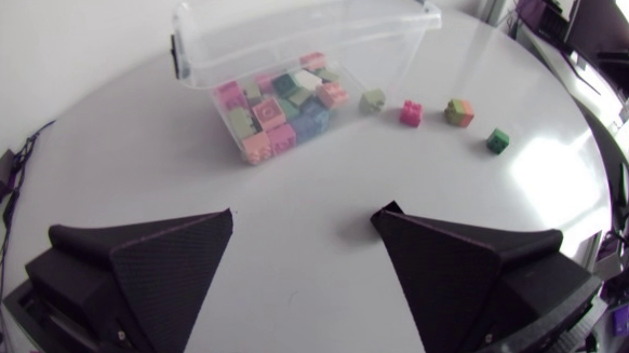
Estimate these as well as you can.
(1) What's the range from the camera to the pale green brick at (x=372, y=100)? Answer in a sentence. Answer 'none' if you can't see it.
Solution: It's about 320 millimetres away.
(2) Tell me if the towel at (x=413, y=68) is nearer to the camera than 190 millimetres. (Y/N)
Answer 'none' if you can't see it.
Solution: none
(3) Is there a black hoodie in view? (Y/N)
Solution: N
